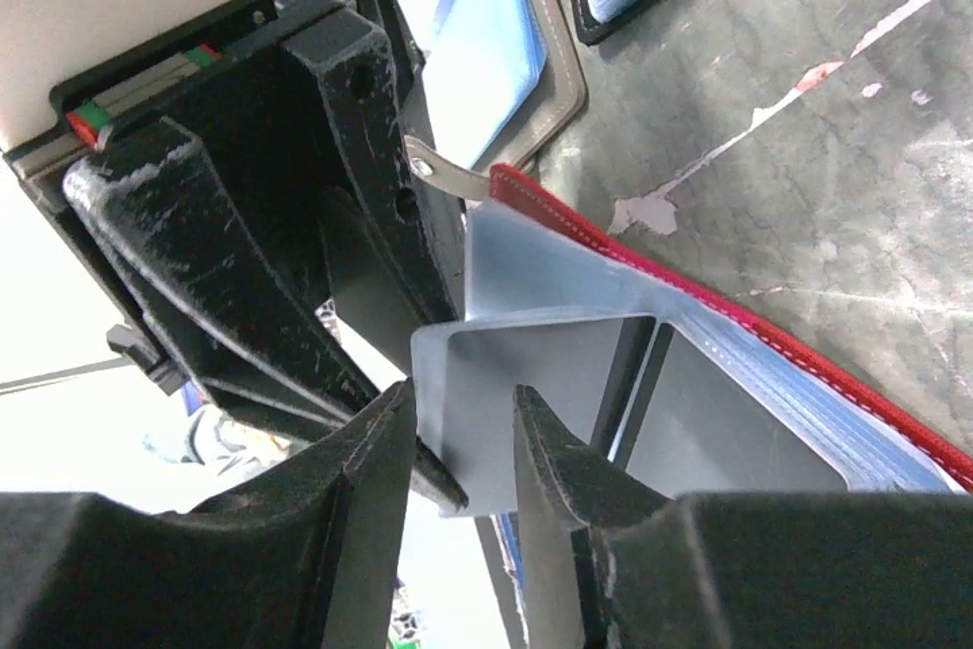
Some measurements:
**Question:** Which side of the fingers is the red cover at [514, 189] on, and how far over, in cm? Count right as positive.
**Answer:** 1.5

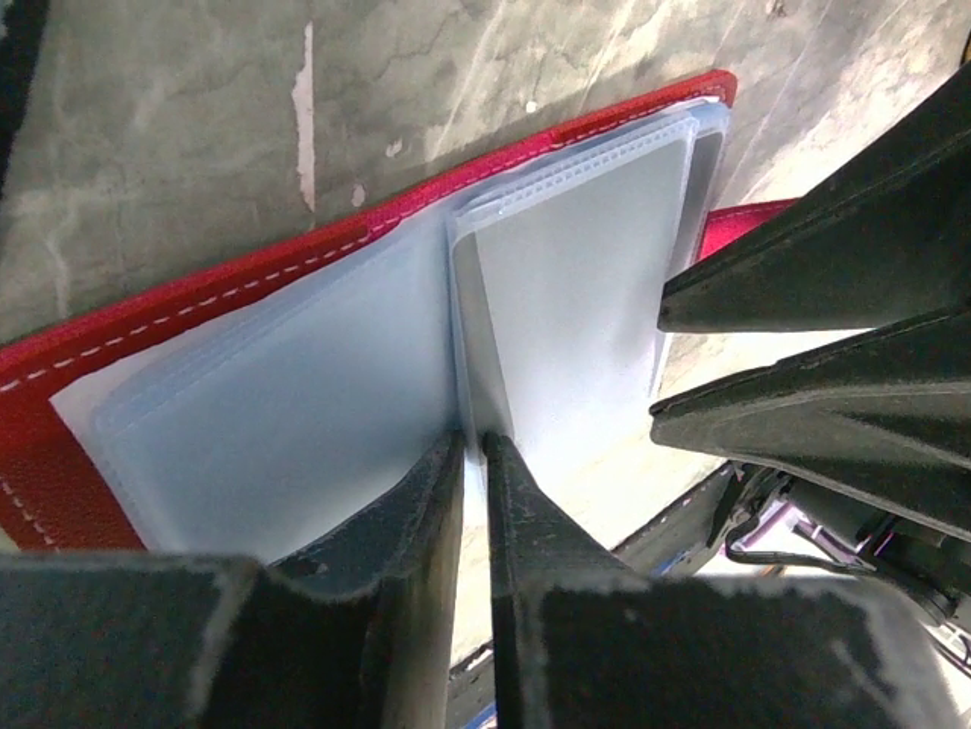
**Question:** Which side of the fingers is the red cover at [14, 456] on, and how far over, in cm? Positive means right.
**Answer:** -5.2

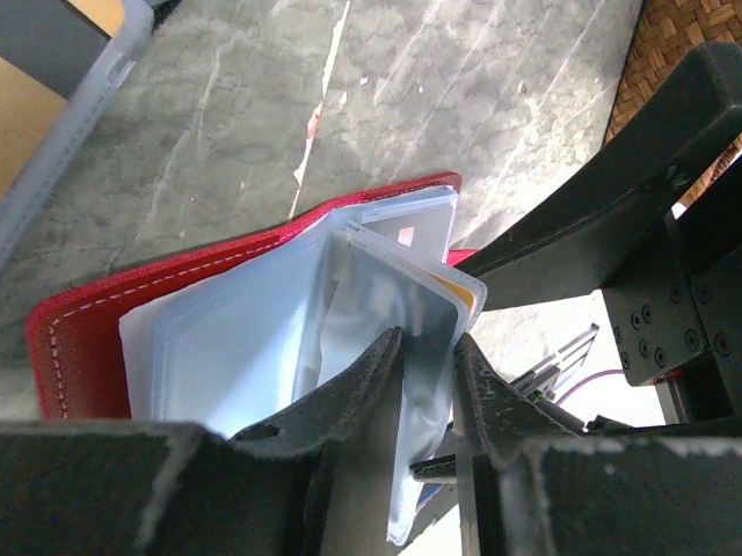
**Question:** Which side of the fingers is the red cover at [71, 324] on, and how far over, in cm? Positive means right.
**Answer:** -7.4

